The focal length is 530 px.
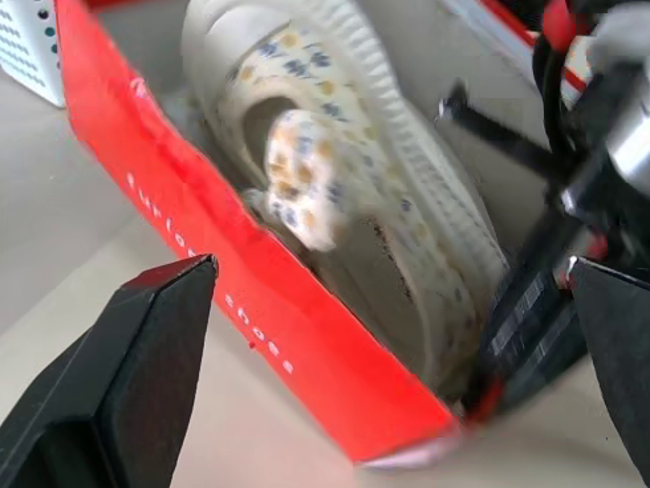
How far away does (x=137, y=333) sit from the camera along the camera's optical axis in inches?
2.81

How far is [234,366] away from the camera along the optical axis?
0.818 ft

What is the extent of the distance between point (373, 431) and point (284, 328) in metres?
0.050

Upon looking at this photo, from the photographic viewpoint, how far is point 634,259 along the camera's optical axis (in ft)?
0.435

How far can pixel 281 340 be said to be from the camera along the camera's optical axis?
0.673 feet

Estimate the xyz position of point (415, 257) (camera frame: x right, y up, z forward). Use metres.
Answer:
(0.034, -0.005, 0.195)

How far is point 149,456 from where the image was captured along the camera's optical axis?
2.83 inches

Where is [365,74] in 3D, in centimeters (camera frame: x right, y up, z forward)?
(1.5, 6.4, 19.8)

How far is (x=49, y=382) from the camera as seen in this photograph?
66mm

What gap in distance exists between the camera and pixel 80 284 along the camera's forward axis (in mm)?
306

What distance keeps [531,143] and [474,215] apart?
0.132 feet

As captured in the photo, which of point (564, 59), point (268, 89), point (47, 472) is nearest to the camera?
point (47, 472)

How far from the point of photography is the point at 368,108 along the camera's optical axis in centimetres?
19.7

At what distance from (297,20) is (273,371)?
0.502 feet

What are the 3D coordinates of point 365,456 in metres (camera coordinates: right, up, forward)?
(0.016, -0.083, 0.201)

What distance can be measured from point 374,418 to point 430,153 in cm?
10.3

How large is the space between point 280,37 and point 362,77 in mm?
38

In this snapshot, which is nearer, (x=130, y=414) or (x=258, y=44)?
(x=130, y=414)

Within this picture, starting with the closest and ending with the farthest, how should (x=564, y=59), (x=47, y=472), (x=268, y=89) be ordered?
(x=47, y=472) < (x=564, y=59) < (x=268, y=89)

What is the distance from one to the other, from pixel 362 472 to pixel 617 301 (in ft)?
0.484

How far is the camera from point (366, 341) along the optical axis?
0.161m

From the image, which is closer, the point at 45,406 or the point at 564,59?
the point at 45,406

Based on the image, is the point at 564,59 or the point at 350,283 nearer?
the point at 564,59
